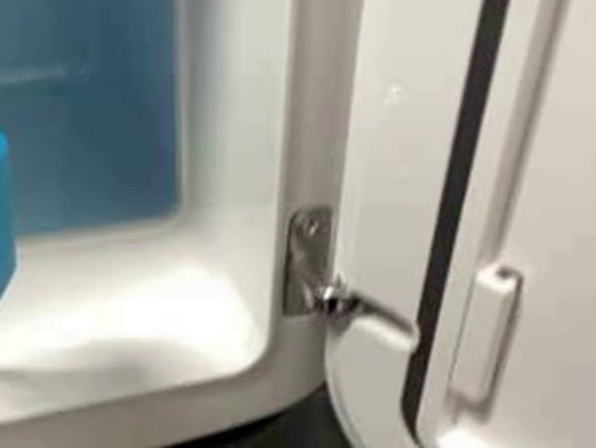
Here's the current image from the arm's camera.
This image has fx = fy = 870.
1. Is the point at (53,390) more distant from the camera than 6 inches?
Yes.
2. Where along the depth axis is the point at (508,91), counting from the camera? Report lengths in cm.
17.3 centimetres.
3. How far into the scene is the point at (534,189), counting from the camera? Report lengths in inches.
7.2 inches.
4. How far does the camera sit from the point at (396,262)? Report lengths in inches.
8.3 inches.
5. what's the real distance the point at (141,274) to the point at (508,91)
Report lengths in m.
0.148 metres.
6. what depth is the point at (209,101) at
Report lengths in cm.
26.2 centimetres.
